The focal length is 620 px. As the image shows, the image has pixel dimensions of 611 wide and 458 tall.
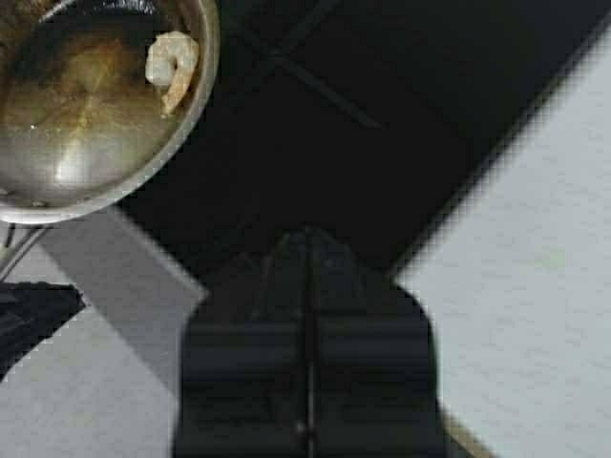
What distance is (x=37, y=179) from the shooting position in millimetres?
382

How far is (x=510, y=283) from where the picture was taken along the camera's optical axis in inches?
15.33

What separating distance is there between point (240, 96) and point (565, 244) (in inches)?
10.10

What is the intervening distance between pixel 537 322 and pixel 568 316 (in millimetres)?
20

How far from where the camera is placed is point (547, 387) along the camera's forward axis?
37.4 centimetres

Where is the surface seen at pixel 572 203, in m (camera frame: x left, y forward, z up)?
(-0.156, 0.396, 0.007)

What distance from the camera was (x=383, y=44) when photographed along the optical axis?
0.461 m

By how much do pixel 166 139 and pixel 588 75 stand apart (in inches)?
11.23

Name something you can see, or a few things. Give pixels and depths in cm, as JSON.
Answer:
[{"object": "shrimp", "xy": [171, 67], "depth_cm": 38.9}, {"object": "pan", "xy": [94, 104], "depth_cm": 39.7}]

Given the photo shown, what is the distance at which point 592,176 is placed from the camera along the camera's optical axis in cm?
39.9

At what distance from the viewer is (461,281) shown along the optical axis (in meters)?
0.392

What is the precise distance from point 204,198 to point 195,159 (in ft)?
0.107

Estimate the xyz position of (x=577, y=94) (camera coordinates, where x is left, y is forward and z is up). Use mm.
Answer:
(-168, 418, 82)

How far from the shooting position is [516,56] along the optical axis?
438 millimetres

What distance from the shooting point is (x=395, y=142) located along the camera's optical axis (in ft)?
1.440
